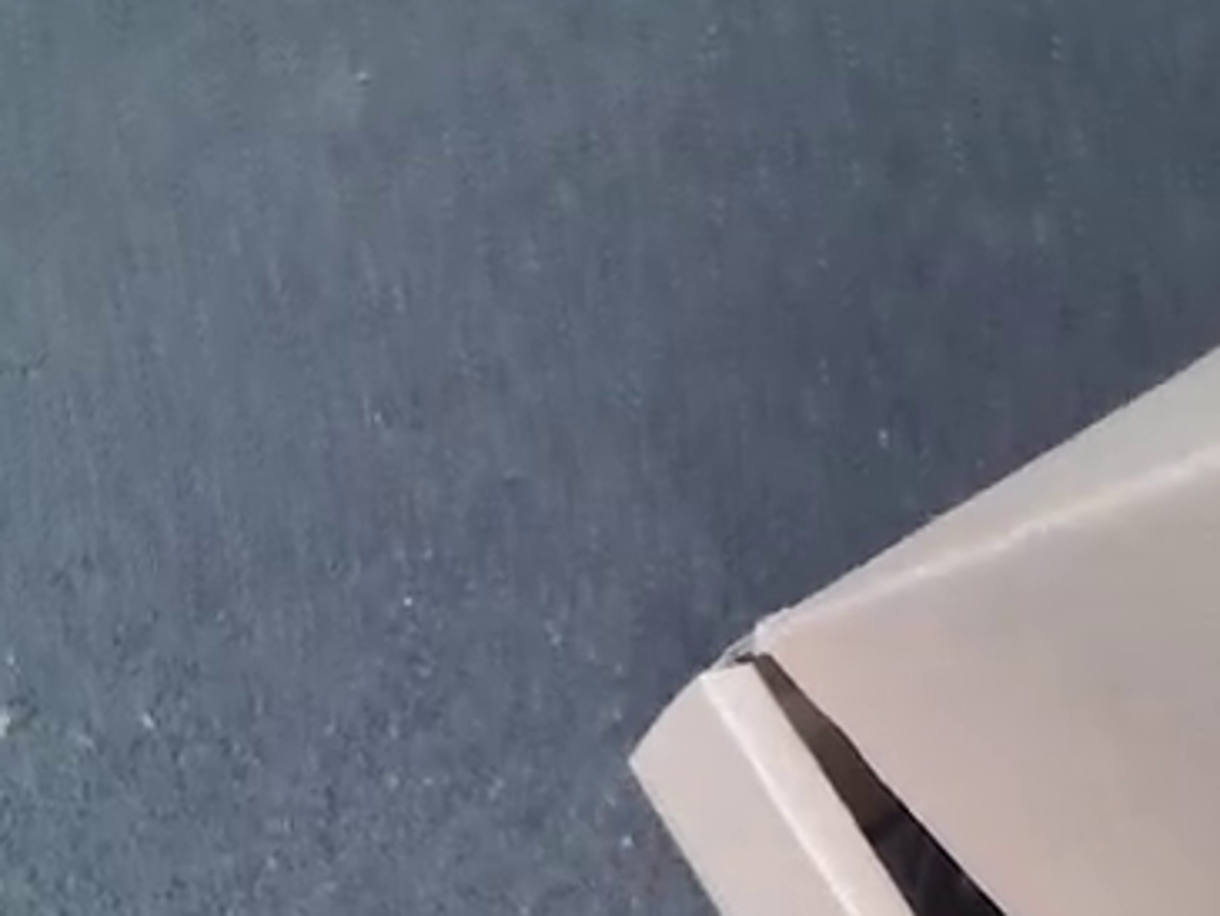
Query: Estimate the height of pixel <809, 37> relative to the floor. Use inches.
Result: 0.0 inches
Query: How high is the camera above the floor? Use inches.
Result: 10.9 inches
